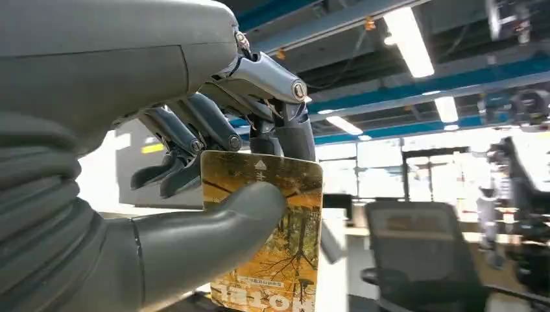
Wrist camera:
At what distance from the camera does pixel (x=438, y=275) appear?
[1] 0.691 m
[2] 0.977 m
2
